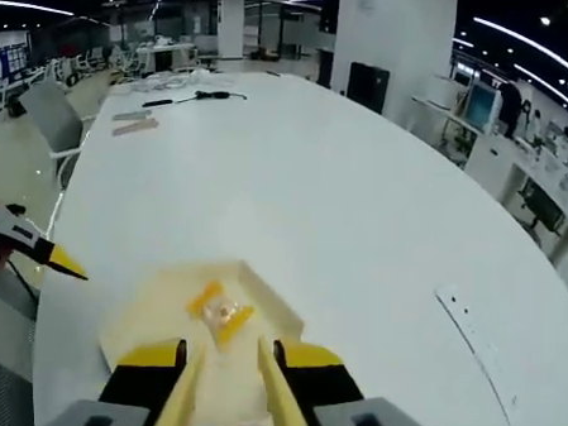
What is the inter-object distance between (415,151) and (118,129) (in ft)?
3.252

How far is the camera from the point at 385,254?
1.397 ft

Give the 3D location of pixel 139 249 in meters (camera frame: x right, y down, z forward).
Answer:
(-0.210, 0.054, 0.348)

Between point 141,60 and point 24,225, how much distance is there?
18.066 feet

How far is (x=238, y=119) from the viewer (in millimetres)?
805

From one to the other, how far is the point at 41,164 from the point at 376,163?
3.076 metres

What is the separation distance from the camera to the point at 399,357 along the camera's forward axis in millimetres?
284

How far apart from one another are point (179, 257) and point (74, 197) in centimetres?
29.0

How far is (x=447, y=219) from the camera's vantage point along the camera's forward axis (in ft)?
1.810

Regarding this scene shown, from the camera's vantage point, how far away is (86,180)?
46.1 cm

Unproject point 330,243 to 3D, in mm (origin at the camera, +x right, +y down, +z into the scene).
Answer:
(77, 48, 426)

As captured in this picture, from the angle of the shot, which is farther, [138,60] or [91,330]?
[138,60]

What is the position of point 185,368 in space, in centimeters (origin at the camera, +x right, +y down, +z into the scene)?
(-3.2, 5.4, 7.6)

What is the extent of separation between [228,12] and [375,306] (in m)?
6.521

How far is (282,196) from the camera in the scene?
1.662 ft

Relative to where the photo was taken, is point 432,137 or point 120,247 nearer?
point 120,247

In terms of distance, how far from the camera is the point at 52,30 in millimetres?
3355

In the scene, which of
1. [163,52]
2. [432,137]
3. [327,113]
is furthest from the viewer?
[163,52]

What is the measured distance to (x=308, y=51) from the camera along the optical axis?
5.346 metres

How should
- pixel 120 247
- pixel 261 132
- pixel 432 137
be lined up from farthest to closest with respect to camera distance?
pixel 432 137, pixel 261 132, pixel 120 247

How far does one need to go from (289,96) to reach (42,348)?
47.52 inches

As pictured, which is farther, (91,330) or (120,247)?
(120,247)

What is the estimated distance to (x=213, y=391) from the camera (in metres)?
0.219
